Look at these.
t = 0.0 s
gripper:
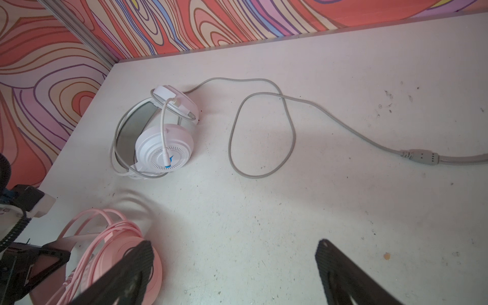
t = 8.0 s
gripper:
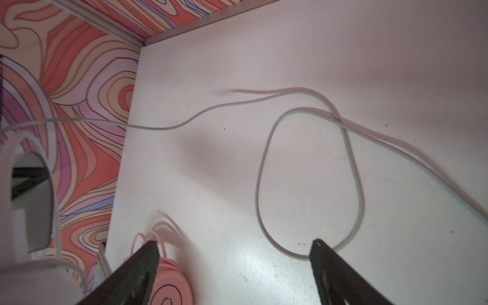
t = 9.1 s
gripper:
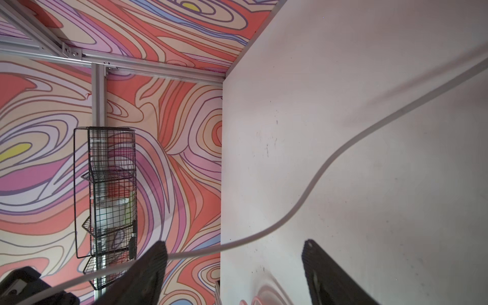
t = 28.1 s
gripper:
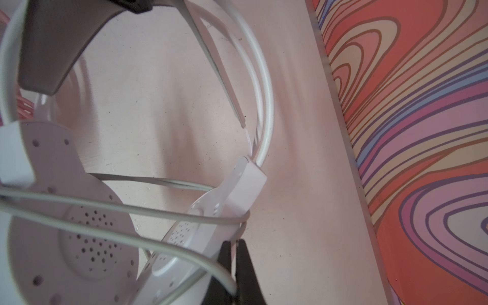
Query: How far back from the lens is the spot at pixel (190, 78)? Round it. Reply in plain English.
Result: It's roughly 27 cm from the lens.
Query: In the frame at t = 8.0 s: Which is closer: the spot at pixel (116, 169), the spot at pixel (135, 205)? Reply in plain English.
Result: The spot at pixel (135, 205).
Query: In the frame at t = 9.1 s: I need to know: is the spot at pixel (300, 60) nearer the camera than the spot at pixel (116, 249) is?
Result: yes
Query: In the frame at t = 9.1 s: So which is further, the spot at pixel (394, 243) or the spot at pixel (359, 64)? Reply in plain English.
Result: The spot at pixel (359, 64), by depth.
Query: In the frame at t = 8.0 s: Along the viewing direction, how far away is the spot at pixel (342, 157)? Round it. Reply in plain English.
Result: 19 cm or so.
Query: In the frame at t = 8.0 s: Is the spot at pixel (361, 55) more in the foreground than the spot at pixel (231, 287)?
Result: yes
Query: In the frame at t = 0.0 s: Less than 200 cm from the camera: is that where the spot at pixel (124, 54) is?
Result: yes
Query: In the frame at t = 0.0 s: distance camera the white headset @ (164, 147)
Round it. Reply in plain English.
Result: The white headset @ (164, 147) sits about 27 cm away.
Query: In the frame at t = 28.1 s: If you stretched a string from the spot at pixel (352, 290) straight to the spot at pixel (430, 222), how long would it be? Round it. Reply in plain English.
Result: It comes to 17 cm.
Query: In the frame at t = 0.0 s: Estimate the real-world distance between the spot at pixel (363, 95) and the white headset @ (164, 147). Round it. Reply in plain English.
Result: Best guess: 34 cm.
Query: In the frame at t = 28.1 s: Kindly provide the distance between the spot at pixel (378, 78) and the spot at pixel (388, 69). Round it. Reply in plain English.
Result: Somewhere around 2 cm.
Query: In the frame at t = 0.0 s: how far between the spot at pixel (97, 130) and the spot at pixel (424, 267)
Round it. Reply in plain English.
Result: It comes to 71 cm.
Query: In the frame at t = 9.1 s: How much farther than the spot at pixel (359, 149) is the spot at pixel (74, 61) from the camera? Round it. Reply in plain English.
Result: 33 cm.
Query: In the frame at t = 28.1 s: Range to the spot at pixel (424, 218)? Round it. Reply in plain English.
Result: About 29 cm.
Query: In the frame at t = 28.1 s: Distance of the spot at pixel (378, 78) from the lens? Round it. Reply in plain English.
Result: About 30 cm from the camera.
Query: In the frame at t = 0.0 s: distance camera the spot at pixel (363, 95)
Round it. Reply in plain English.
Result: 29 cm from the camera.
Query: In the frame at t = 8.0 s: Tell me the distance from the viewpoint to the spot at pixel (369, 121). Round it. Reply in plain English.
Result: 17 cm or so.
